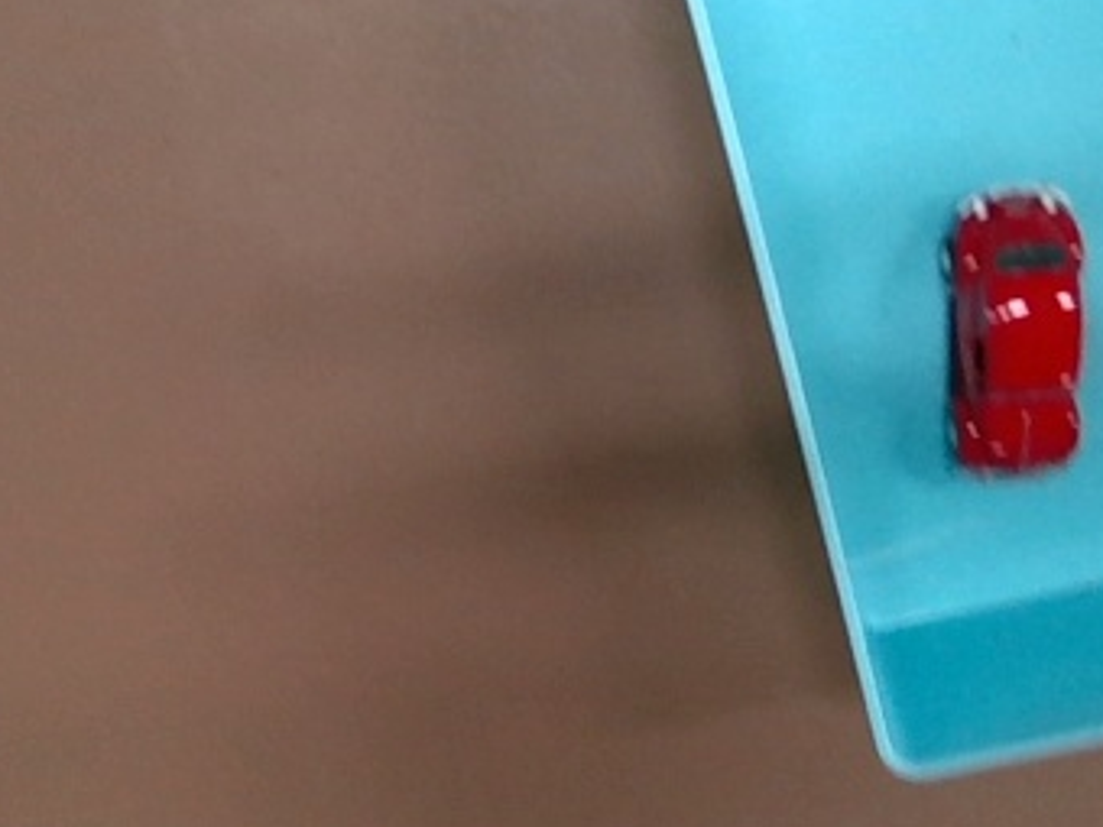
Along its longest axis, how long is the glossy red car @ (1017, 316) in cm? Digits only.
10.6
